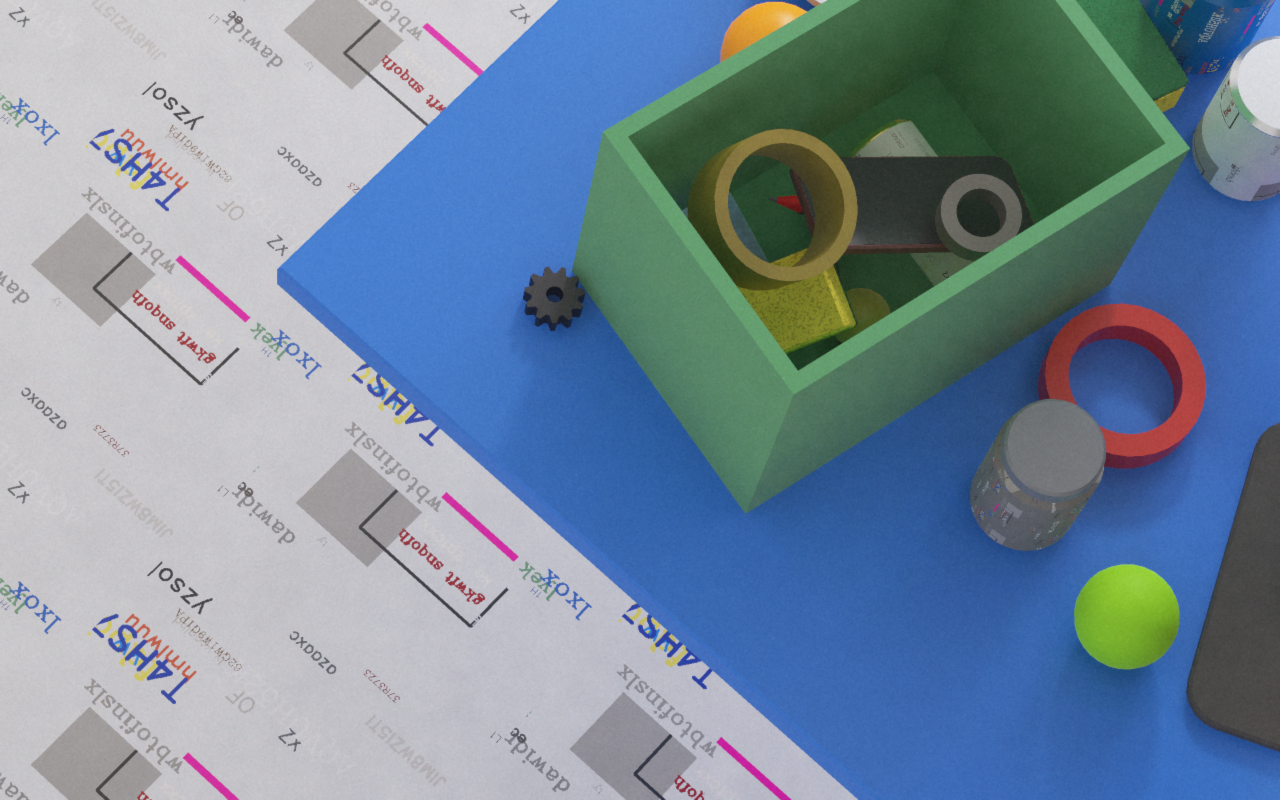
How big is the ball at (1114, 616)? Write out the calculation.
Actual span ≈ 6.6 cm
Opposite edges: (1074, 616), (1179, 616)
Span in the image = 1179 − 1074 = 105 px
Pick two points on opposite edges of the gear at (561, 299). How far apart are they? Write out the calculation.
Actual span ≈ 3.9 cm
Opposite edges: (523, 299), (583, 299)
Span in the image = 583 − 523 = 60 px
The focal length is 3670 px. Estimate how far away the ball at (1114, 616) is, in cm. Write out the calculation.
Distance from the camera = focal length × actual span ÷ span in the image = 3670 × 6.6 ÷ 105 = 230.7 cm
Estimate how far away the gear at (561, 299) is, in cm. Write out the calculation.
Distance from the camera = focal length × actual span ÷ span in the image = 3670 × 3.9 ÷ 60 = 238.6 cm
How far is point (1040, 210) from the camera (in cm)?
245.5
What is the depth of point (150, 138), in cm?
310.2
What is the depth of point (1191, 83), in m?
2.51
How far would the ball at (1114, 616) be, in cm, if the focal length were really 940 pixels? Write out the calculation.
Distance from the camera = focal length × actual span ÷ span in the image = 940 × 6.6 ÷ 105 = 59.1 cm
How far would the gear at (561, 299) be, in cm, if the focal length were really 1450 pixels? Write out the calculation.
Distance from the camera = focal length × actual span ÷ span in the image = 1450 × 3.9 ÷ 60 = 94.2 cm
